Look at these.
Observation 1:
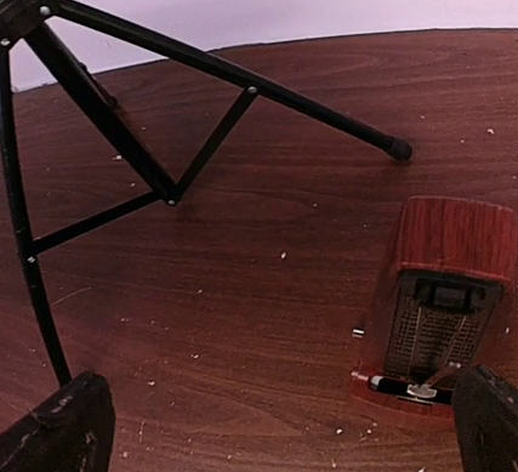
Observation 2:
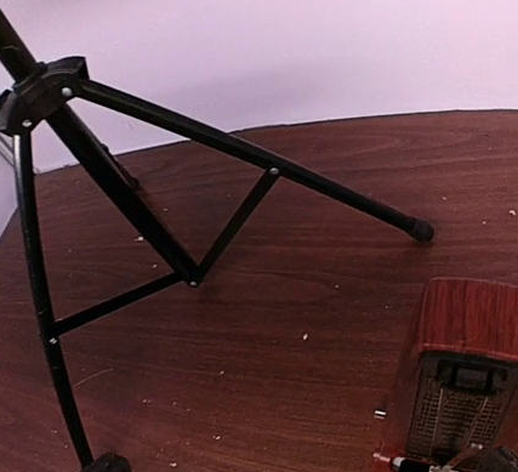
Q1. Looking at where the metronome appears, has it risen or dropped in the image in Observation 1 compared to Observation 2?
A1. risen

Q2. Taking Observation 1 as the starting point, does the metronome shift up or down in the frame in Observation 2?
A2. down

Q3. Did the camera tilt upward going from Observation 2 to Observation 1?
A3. no

